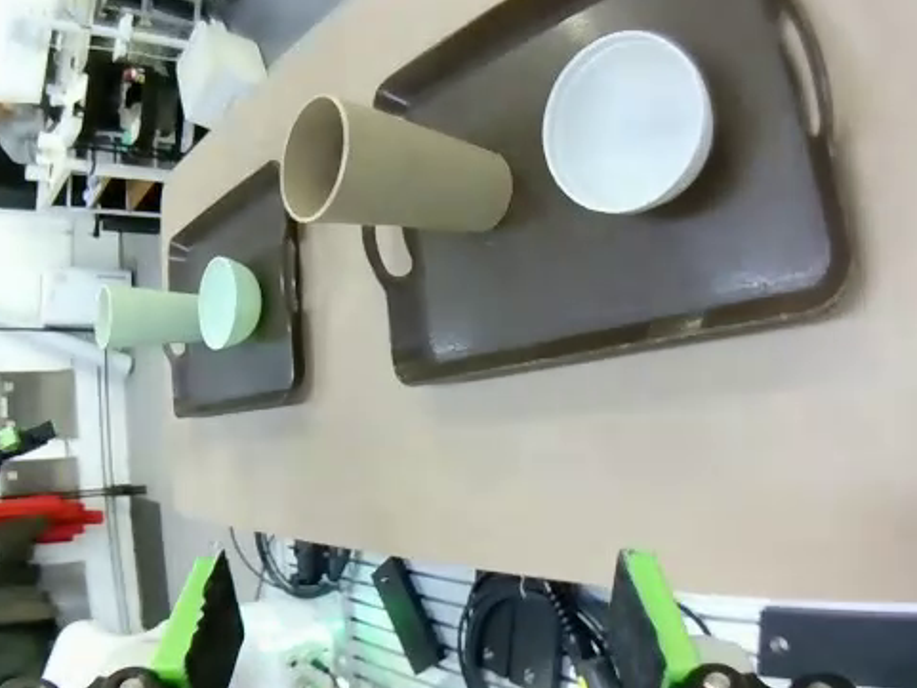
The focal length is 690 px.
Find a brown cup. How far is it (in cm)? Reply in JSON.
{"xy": [361, 166], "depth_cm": 41.7}
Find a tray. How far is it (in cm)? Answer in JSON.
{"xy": [569, 283], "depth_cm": 48.3}
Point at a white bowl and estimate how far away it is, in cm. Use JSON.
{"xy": [628, 124], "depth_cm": 42.6}
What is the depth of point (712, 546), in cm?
39.9
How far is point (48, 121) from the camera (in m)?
2.749
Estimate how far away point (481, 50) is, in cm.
53.5
